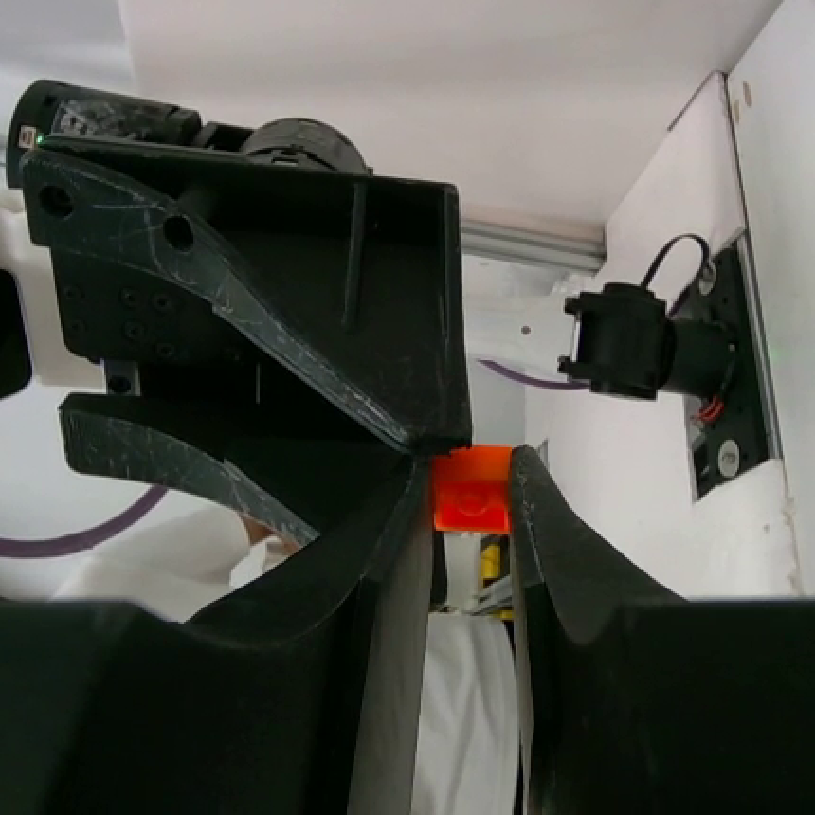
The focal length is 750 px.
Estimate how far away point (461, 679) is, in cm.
100.2
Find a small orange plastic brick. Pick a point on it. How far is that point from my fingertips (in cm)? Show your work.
Where the fingertips would meet: pixel (474, 462), depth ≈ 14.9 cm
Small orange plastic brick: pixel (469, 474), depth ≈ 14.6 cm
Ahead = object depth - fingertip depth = 14.6 - 14.9 = -0.3 cm
Right of the fingertips ≈ -0.1 cm
Down from the fingertips ≈ 0.2 cm
Straight-line distance = √(ahead² + right² + down²) = √((-0.3)² + (-0.1)² + 0.2²) = 0.4 cm
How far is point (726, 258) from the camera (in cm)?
65.0
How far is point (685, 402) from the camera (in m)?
0.695
